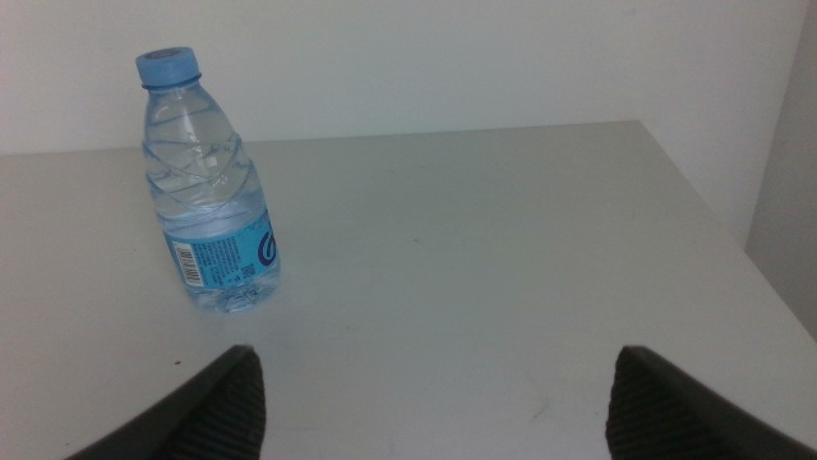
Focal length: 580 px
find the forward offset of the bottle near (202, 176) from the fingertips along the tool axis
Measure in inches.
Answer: around 8.9 in
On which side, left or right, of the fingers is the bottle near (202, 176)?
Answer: left
